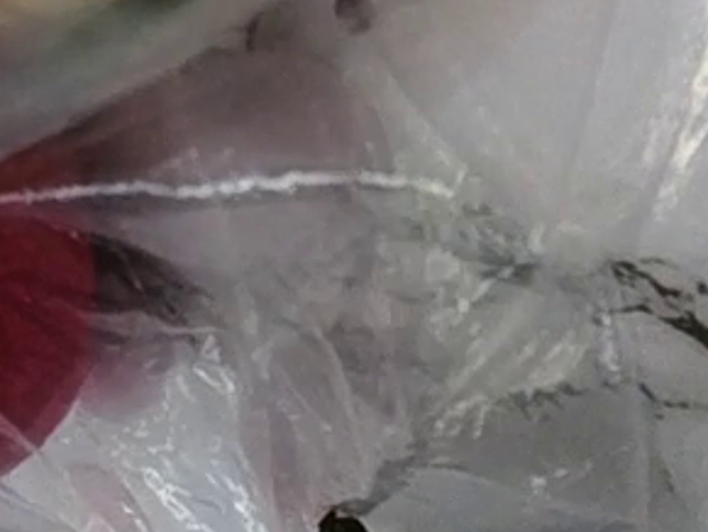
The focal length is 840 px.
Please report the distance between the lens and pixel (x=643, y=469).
Estimated at 88 millimeters.
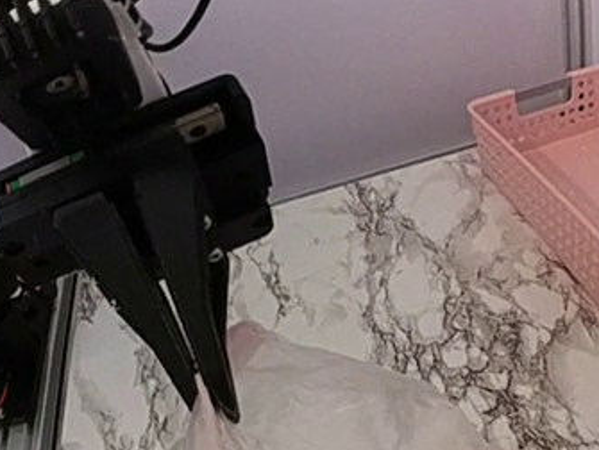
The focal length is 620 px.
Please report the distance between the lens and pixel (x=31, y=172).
Estimated at 191 millimeters.
